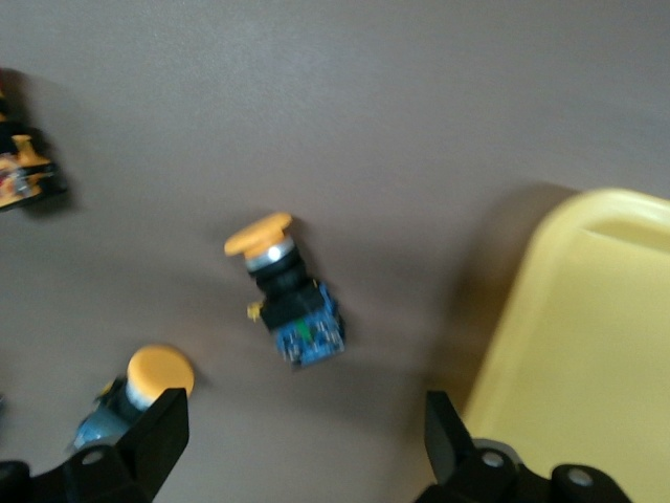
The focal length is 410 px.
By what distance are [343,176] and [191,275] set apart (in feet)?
0.344

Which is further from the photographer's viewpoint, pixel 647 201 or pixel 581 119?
pixel 581 119

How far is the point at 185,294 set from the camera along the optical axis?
238 mm

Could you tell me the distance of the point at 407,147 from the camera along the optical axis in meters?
0.212

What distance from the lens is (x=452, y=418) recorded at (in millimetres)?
125

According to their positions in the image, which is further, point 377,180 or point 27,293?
point 27,293

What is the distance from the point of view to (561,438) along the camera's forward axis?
243mm

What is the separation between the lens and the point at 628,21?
194 mm

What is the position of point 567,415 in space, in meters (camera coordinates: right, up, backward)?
(0.137, -0.097, -0.239)

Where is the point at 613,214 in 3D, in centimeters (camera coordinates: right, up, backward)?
(12.7, 1.8, -18.5)

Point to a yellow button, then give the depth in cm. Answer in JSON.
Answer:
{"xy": [287, 299], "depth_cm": 20.2}

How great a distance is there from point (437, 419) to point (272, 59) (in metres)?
0.183

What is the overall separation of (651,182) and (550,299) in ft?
0.257

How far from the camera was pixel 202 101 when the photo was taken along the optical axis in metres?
0.213

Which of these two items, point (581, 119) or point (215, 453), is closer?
point (581, 119)

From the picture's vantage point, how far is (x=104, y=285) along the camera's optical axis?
23.9 centimetres

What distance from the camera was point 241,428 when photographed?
0.838 ft

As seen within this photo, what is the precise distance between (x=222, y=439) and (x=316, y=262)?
13.3 centimetres

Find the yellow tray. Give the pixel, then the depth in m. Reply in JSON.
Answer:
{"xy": [586, 346], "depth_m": 0.230}
